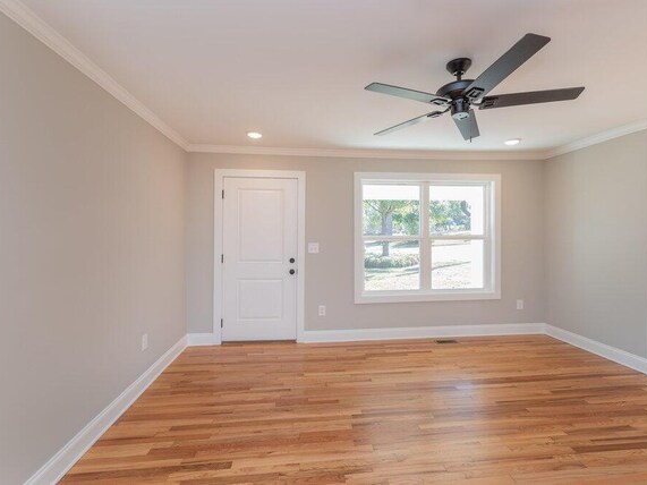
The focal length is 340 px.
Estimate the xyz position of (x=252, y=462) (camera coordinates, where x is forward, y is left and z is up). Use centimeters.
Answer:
(192, 40, -124)

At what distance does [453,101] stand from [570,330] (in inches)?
135

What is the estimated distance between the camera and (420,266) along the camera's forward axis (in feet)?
14.1

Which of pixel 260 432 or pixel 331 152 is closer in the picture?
pixel 260 432

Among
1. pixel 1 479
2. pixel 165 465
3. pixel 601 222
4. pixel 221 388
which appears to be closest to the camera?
pixel 1 479

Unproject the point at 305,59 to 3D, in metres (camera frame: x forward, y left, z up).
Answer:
(1.99, 0.10, 1.08)

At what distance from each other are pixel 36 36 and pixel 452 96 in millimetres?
2169

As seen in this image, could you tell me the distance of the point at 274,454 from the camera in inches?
78.2

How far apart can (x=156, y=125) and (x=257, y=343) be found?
2539mm

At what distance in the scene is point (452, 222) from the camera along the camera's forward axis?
436cm

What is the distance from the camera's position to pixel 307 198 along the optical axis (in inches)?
160

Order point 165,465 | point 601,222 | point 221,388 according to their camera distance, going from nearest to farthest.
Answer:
point 165,465 < point 221,388 < point 601,222

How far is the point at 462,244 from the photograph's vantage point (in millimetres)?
4373

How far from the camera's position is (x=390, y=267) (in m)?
4.28

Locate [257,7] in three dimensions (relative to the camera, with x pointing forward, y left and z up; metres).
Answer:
(1.54, 0.30, 1.06)

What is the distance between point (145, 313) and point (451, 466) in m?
2.54

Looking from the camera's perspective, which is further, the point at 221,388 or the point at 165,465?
the point at 221,388

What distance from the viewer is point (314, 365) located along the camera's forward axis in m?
3.34

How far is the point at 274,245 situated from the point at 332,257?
71 cm

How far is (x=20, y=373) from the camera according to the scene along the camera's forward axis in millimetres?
1602

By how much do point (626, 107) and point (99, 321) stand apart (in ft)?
13.9

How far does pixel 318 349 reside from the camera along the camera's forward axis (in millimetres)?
3813

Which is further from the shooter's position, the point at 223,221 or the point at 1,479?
the point at 223,221
